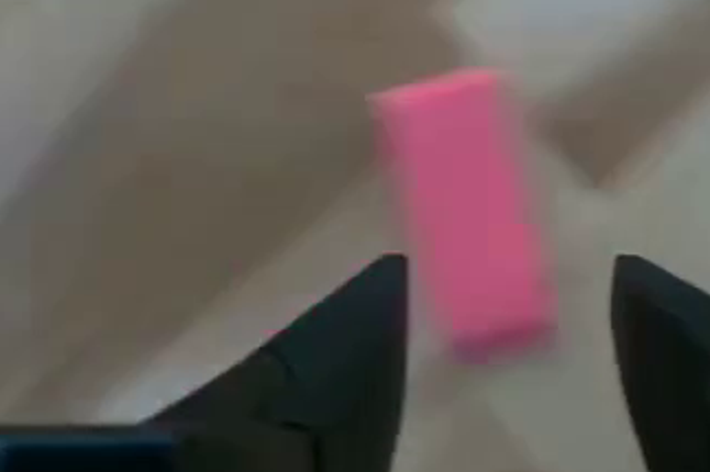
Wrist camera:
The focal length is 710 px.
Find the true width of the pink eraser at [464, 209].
roughly 2.3 centimeters
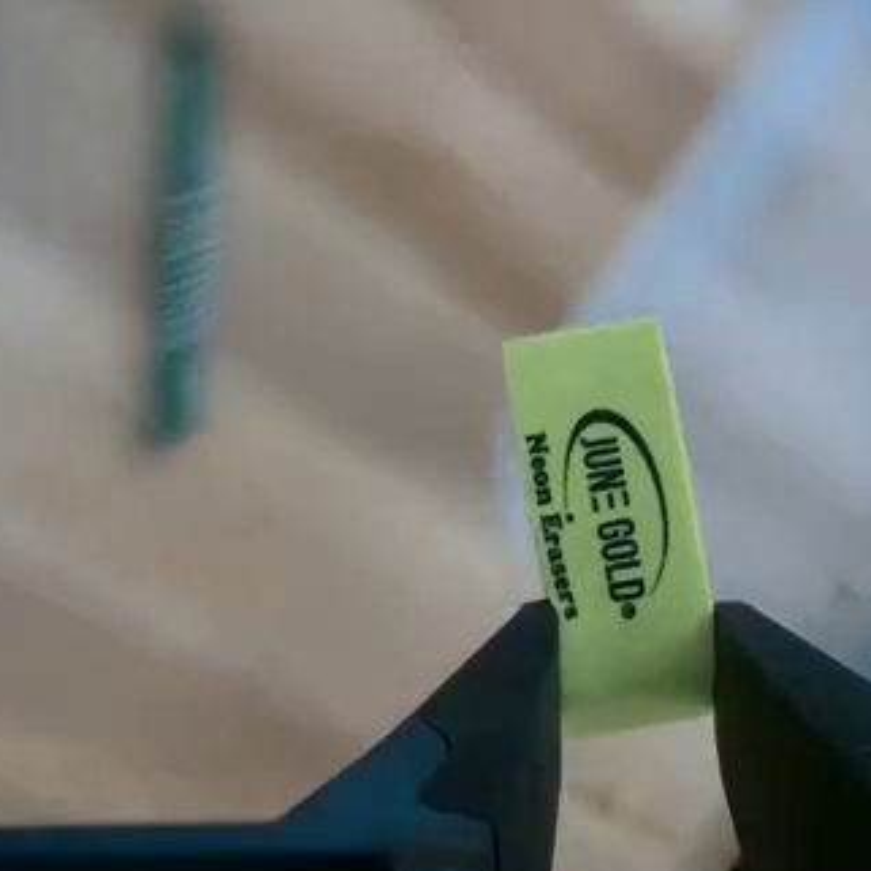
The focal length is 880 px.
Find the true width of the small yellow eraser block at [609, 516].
roughly 1.9 centimeters
